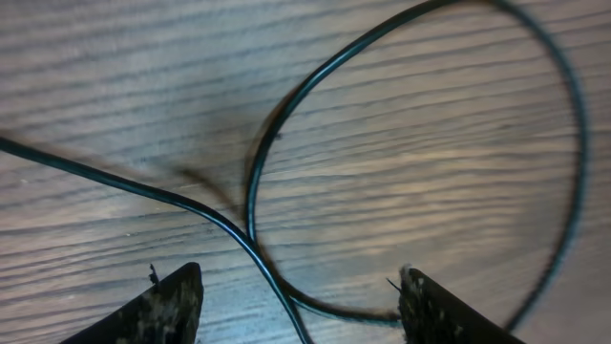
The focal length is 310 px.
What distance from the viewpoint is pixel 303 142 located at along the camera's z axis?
0.528 ft

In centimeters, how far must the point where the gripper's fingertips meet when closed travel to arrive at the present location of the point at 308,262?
7.7

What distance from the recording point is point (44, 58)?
0.130 m

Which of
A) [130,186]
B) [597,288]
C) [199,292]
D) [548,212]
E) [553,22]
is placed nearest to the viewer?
[199,292]

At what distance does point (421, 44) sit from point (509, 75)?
6.2cm

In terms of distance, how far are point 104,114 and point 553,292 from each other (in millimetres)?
300

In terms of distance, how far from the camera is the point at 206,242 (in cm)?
15.6

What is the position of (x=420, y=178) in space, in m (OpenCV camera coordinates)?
(0.066, 0.003, 0.180)

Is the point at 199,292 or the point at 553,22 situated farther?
the point at 553,22

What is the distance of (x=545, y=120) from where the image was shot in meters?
0.196

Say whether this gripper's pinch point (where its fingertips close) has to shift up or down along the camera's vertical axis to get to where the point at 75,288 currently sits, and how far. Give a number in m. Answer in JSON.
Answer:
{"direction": "down", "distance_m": 0.021}

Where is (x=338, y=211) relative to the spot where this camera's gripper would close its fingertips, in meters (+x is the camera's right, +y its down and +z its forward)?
(0.018, -0.012, 0.076)

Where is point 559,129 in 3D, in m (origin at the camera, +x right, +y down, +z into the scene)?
(0.165, -0.028, 0.199)

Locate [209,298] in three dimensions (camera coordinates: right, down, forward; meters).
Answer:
(-0.051, 0.066, 0.161)

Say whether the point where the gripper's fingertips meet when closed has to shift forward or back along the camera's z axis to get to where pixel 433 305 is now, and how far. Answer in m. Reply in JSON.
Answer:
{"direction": "back", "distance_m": 0.022}

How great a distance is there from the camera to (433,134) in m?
0.178

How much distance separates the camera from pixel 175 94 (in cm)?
14.4

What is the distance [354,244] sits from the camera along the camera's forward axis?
17.6 centimetres

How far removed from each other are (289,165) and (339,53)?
63mm

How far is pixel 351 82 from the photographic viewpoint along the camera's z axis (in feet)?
0.533

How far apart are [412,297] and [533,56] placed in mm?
181

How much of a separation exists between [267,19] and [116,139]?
0.090 m

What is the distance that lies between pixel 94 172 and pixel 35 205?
0.094 ft

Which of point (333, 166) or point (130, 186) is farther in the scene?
point (333, 166)

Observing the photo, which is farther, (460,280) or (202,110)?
(460,280)

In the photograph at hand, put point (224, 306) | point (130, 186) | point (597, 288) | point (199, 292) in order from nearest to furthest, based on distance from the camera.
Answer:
point (199, 292)
point (130, 186)
point (224, 306)
point (597, 288)

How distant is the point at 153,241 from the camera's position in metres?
0.150
